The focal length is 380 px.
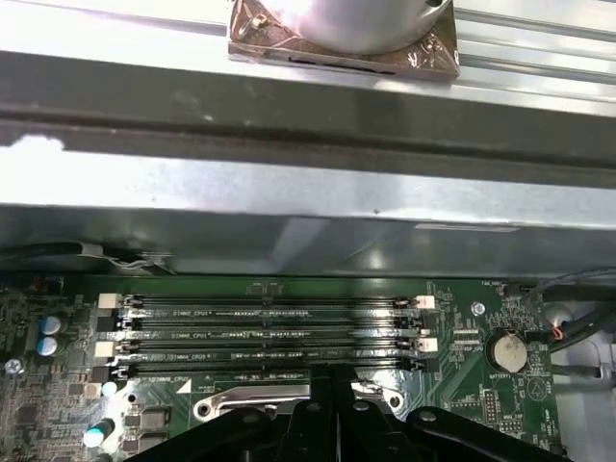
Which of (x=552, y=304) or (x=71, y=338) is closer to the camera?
(x=71, y=338)

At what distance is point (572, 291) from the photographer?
243 mm

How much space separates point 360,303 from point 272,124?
0.530 feet

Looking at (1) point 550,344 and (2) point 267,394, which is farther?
(1) point 550,344

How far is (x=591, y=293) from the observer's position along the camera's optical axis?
24.6 cm

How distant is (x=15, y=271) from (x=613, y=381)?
33.5 centimetres

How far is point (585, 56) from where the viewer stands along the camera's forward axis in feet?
0.994

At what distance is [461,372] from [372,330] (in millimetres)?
55

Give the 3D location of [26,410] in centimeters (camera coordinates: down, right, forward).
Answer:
(7.6, -12.1, 16.4)

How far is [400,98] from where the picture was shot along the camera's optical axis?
5.3 centimetres

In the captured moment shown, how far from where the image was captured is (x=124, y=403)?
17.2 centimetres

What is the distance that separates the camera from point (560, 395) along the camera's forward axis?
228 millimetres

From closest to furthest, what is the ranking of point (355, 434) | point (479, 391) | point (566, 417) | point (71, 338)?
1. point (355, 434)
2. point (71, 338)
3. point (479, 391)
4. point (566, 417)

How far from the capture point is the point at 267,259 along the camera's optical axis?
0.156 metres

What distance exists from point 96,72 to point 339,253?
106 mm

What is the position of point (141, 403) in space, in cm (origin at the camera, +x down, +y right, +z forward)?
(7.7, -7.5, 17.3)

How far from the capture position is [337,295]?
19.8 centimetres

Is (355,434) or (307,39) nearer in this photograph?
(355,434)

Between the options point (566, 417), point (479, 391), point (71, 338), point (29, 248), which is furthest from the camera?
point (566, 417)

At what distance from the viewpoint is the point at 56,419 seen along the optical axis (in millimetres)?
166

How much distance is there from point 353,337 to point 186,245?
0.101 metres

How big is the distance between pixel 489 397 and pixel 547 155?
0.188 meters

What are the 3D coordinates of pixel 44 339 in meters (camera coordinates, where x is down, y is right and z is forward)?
(0.045, -0.113, 0.164)
